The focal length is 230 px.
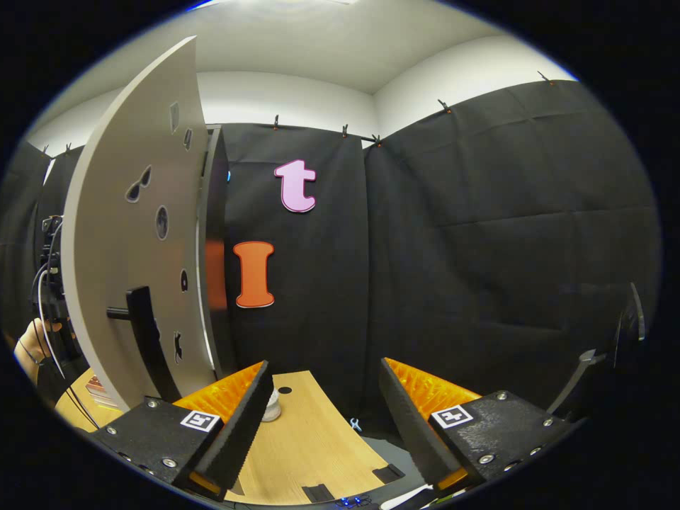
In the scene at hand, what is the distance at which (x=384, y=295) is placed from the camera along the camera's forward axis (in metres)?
0.984

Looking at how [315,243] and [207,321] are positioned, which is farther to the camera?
[315,243]

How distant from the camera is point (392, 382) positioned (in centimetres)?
11.0

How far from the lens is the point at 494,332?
53.5 centimetres

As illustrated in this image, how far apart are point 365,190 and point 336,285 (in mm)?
558

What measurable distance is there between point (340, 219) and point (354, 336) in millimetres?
636

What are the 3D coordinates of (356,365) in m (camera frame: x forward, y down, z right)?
(1.043, 0.652, 0.097)

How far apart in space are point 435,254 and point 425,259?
0.050 m

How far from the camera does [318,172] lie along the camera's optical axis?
3.325 feet

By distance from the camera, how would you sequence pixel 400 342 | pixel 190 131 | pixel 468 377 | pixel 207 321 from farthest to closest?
pixel 400 342
pixel 468 377
pixel 207 321
pixel 190 131

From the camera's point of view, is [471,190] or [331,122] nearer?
[471,190]

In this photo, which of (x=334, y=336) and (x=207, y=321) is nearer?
(x=207, y=321)

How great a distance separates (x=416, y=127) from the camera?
811 millimetres

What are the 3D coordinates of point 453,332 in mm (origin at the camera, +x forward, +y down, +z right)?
(666, 298, 398)

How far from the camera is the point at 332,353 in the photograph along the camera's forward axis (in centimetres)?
99.4

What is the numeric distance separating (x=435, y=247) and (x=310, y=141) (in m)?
0.816

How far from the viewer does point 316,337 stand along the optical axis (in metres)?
0.968

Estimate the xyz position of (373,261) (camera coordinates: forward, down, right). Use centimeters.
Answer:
(106.1, 3.6, 16.0)

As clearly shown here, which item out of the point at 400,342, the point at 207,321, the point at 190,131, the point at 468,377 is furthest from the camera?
the point at 400,342

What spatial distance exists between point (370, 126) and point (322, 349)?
1504 millimetres

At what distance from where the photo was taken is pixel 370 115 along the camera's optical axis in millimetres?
1243

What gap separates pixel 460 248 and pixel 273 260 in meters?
0.716

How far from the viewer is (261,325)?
0.868 meters
